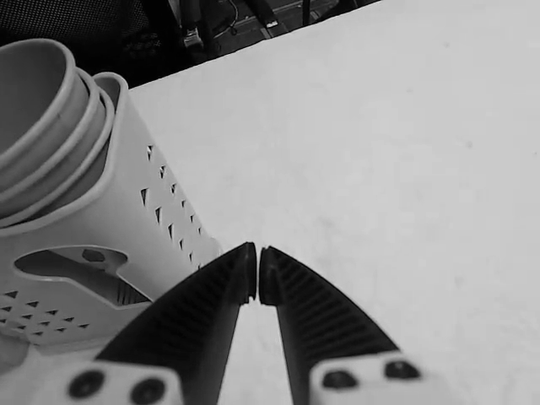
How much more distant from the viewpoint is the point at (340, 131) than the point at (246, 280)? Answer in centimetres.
20.8
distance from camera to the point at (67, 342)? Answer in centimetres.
27.3
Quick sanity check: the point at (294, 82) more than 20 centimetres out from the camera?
yes
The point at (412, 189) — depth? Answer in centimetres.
29.0
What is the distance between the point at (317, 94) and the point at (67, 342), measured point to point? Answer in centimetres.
29.2
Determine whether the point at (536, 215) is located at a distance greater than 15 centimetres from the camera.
yes
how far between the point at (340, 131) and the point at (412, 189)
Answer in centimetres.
8.2
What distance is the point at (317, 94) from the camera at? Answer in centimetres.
36.6
